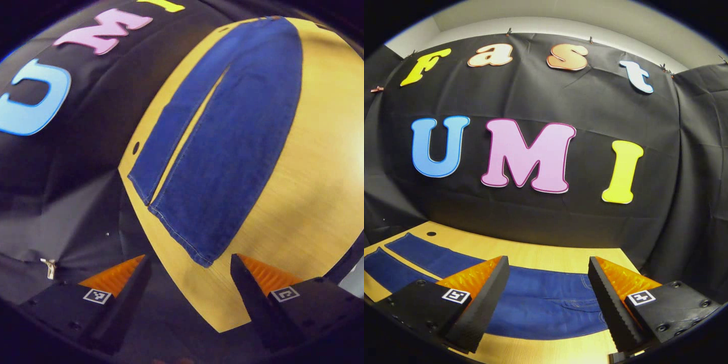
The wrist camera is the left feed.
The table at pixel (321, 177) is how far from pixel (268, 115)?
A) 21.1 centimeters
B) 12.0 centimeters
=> B
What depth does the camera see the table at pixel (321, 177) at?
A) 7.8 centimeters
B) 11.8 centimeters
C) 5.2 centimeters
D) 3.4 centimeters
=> B
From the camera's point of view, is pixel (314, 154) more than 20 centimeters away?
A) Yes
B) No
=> B
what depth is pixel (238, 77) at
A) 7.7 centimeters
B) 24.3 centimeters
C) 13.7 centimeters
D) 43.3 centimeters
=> B
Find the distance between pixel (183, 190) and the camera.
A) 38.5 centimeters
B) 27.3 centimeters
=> B
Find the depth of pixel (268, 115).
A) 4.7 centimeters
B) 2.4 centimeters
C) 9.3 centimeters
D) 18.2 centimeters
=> D
